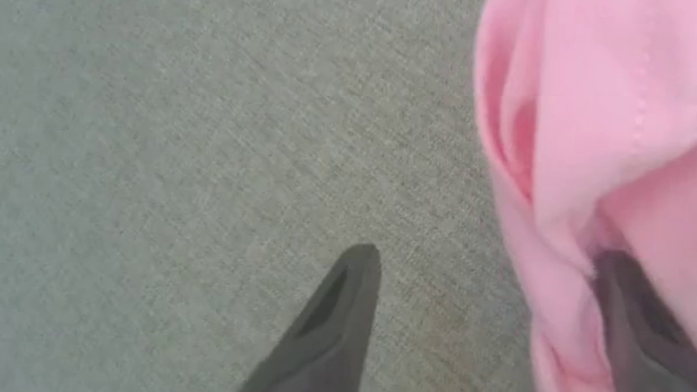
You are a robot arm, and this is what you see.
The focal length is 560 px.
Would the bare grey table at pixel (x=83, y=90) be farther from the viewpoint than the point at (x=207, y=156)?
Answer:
Yes
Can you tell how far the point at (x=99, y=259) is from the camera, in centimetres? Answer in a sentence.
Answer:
Relative to the camera, the point at (x=99, y=259) sits at a depth of 19.4 centimetres.
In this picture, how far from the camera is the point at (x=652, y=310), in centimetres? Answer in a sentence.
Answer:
From the lens, the point at (x=652, y=310) is about 7.9 centimetres away.
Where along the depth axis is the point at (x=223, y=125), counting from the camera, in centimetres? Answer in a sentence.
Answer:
Seen from the camera, the point at (x=223, y=125) lies at a depth of 18.0 centimetres.
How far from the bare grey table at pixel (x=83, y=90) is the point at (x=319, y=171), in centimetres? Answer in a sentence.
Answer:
In the real scene, the point at (x=319, y=171) and the bare grey table at pixel (x=83, y=90) are separated by 10.6 centimetres, point to point.
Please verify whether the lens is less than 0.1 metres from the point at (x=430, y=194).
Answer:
No
